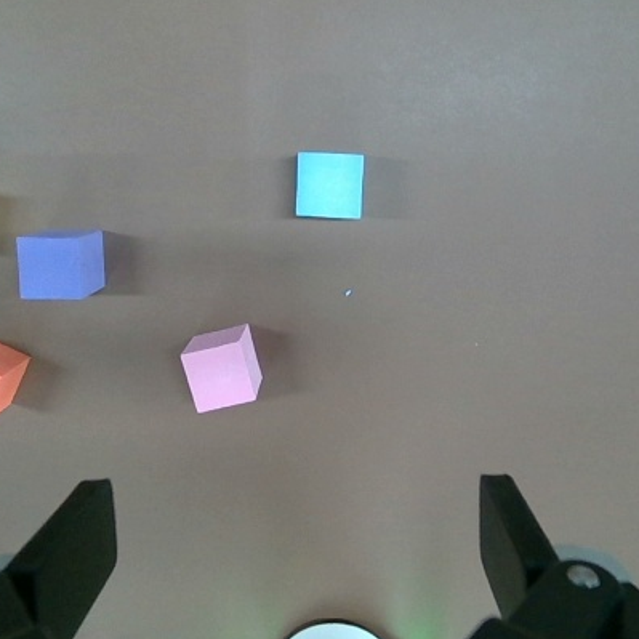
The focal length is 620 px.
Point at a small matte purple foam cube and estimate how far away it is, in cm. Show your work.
Location: (218, 359)
Endpoints: (212, 332), (232, 405)
Size in the image = sqrt((232 - 212)**2 + (405 - 332)**2) = 76 px
Physical size ~ 7.6 cm
Distance from the camera = focal length * physical size / size in the image = 620 * 7.6 / 76 = 62.0 cm
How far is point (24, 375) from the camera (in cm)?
67.1
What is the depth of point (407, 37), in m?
0.60
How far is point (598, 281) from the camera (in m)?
0.64
